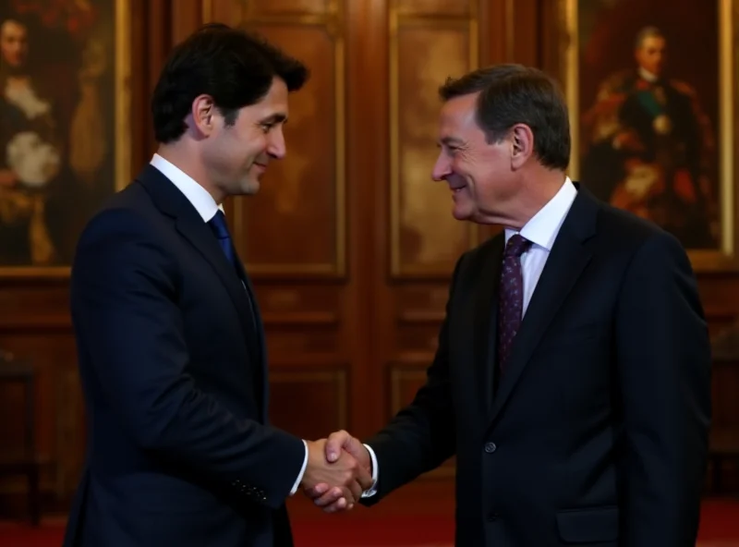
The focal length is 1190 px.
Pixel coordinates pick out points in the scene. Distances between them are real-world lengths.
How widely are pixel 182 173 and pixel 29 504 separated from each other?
13.4ft

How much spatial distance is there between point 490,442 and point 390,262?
4.15 meters

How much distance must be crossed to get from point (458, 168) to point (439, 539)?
316 centimetres

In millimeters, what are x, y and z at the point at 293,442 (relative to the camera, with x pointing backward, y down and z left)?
(-2545, 361, 163)

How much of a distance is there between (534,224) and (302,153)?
13.2ft

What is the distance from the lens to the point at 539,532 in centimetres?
245

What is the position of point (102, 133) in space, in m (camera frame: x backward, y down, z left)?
(-6.39, -0.75, 1.43)

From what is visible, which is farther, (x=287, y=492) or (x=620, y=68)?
(x=620, y=68)

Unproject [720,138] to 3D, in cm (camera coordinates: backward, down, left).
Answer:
(-687, -78, -203)

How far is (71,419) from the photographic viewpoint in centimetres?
636

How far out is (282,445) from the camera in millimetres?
2510

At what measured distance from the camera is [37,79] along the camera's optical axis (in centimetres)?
633

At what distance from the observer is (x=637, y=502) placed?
2.38 metres

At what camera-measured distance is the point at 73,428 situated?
636 cm

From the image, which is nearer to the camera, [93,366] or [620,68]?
[93,366]

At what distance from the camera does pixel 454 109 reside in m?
2.78

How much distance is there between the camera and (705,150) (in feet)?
22.5

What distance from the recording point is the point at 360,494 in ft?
9.73

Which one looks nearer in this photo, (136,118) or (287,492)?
(287,492)

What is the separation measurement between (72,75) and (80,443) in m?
1.98

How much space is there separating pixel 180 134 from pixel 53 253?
395cm
